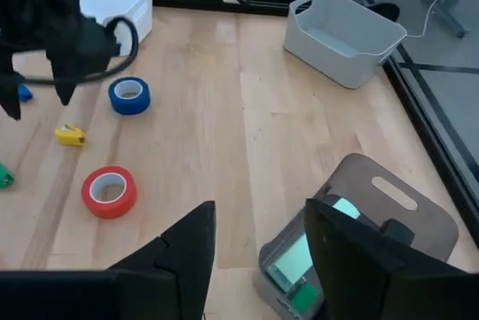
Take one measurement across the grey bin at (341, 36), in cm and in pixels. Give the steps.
True span ~ 19.1 cm
Edges: (289, 13), (383, 61)
Span in the image = sqrt((383 - 289)**2 + (61 - 13)**2) = 106 px
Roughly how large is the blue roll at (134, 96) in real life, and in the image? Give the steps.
True span ~ 5.9 cm
Edges: (109, 96), (150, 96)
Span in the image = 150 - 109 = 41 px
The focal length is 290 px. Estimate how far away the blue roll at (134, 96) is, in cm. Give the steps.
Depth = focal length * true span / span in the image = 290 * 5.9 / 41 = 41.7 cm
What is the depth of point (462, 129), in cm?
176.6
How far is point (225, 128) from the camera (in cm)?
45.0
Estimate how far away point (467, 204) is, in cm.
39.8
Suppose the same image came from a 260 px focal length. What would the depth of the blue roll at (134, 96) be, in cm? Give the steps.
Depth = focal length * true span / span in the image = 260 * 5.9 / 41 = 37.4 cm
